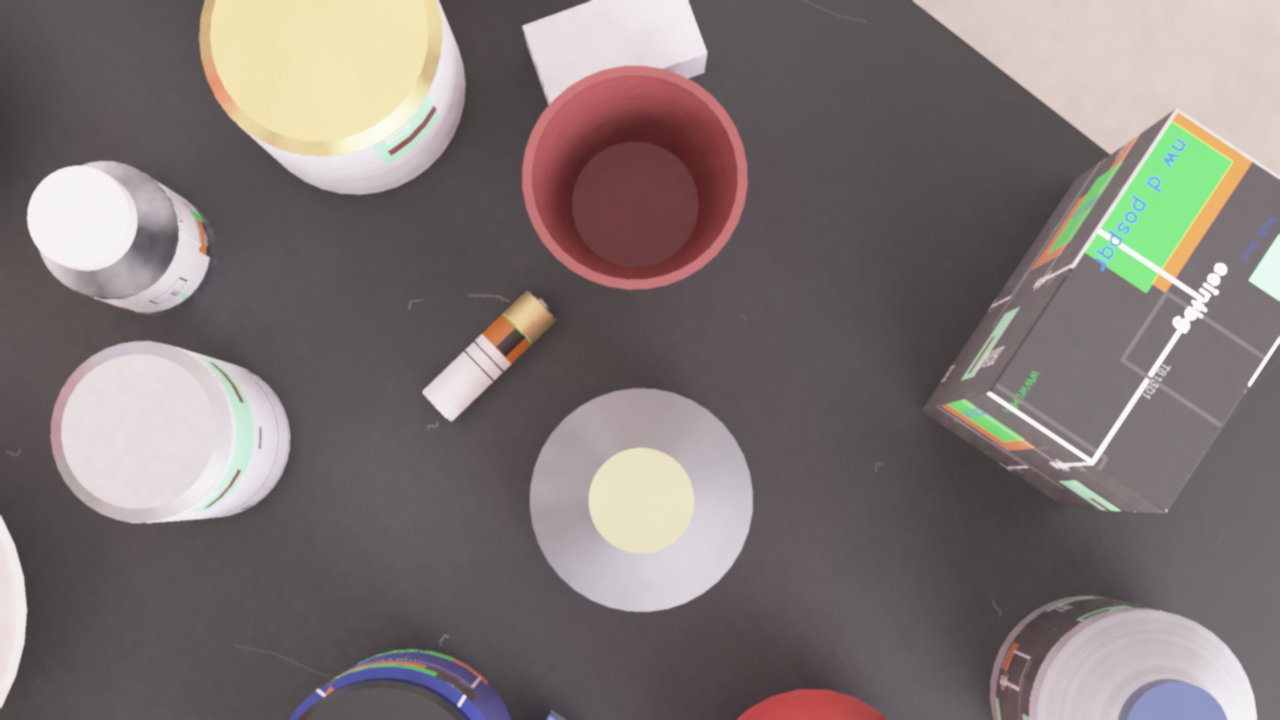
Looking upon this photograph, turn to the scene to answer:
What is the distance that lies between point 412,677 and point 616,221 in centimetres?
18.4

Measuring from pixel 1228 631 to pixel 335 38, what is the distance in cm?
36.4

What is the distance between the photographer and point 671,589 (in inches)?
30.35

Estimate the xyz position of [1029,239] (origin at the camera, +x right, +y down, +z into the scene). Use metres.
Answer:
(0.134, -0.041, 0.887)

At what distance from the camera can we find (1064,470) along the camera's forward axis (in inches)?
30.56

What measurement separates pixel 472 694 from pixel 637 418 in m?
0.110

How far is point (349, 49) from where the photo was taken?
780 mm

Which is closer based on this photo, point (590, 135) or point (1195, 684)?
point (1195, 684)

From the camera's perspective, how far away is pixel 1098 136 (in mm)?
1681

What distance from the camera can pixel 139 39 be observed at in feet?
2.922

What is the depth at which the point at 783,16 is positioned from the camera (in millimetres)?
891

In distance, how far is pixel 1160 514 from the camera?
883mm

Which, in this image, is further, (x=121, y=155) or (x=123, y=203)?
(x=121, y=155)

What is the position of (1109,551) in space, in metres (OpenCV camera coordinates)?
(0.161, 0.066, 0.882)

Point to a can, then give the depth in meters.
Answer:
(167, 434), 0.750 meters

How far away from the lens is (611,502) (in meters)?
0.735

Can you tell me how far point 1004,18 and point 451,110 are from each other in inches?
35.27

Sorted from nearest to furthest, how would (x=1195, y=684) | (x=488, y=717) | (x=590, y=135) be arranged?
(x=1195, y=684)
(x=488, y=717)
(x=590, y=135)
